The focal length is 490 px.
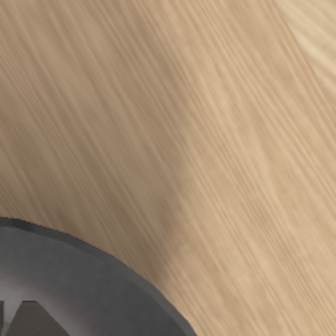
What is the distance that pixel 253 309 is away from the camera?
8.70 inches

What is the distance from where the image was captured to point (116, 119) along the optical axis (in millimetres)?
195

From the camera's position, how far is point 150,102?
19.7 centimetres

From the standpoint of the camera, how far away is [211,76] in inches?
7.88

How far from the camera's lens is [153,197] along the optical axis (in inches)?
8.01

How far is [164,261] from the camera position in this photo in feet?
0.69
